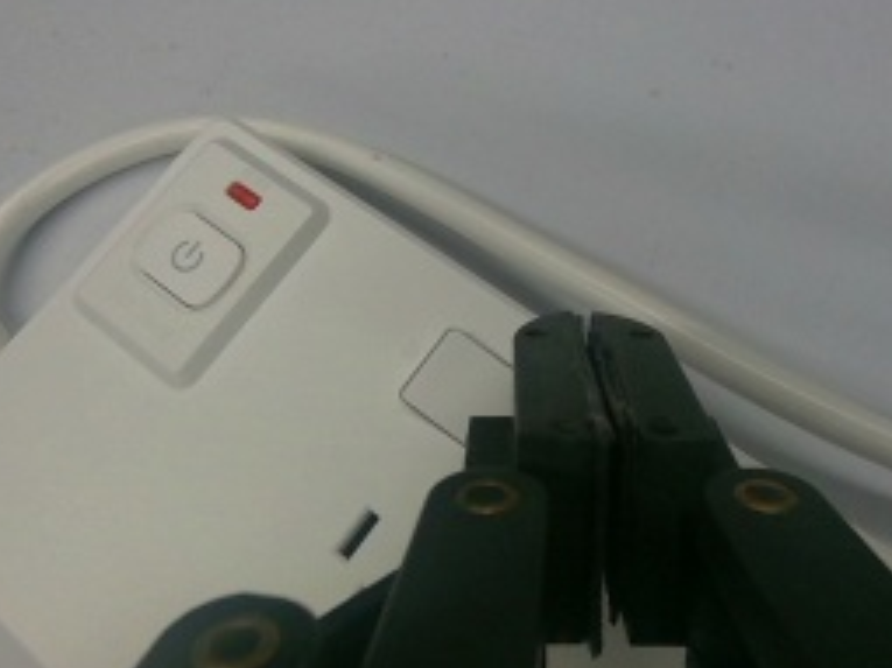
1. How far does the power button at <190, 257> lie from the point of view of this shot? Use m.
~0.127 m
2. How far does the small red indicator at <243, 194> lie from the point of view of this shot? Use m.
~0.130 m
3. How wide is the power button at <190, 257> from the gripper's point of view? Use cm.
~1.3 cm
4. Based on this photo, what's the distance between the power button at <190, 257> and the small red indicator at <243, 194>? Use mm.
~14 mm
